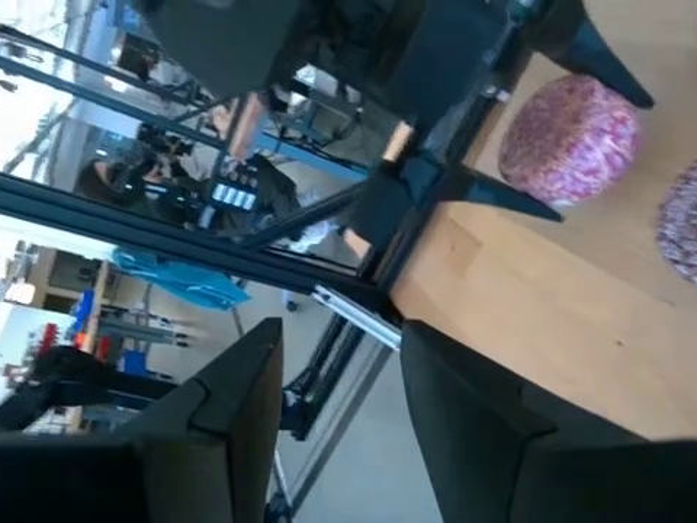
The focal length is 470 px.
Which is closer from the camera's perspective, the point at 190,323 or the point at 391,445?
the point at 391,445

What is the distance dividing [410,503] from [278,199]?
1308 millimetres

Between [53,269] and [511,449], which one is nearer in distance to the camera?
[511,449]

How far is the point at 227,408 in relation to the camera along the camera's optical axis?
63mm

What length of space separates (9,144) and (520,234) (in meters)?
4.881

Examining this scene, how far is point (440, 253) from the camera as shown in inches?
23.81

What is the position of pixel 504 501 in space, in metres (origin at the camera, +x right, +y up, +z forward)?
(0.021, -0.032, 0.065)

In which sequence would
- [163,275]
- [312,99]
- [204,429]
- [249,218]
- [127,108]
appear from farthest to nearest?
[312,99], [163,275], [249,218], [127,108], [204,429]

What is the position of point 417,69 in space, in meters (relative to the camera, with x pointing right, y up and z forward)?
(0.029, 0.083, 0.207)

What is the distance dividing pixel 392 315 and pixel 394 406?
1.361 meters

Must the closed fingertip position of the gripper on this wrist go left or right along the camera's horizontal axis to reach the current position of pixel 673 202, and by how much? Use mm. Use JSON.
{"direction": "right", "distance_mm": 134}

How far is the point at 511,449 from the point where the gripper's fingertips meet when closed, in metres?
0.052

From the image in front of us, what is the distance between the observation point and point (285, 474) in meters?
2.500

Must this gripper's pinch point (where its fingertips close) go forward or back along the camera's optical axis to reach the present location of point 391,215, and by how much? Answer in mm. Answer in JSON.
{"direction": "forward", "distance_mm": 150}

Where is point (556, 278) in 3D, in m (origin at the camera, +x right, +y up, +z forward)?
(0.192, -0.015, 0.457)

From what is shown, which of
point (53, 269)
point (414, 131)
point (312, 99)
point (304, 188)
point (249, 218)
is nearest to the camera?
point (414, 131)

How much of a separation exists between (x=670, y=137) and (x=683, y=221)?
7.3 cm

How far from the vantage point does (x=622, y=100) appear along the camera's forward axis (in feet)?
0.810

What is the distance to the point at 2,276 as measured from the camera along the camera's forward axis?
4.252 metres

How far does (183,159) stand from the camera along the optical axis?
210.7 centimetres

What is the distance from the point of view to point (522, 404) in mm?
69

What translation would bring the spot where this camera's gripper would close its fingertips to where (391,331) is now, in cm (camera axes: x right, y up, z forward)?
(5.3, -7.1, 49.7)

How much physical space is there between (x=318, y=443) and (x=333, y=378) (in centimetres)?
172.4

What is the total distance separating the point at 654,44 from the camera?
0.896 feet

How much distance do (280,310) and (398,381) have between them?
137.4cm

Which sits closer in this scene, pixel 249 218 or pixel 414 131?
pixel 414 131

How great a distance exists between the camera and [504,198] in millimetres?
270
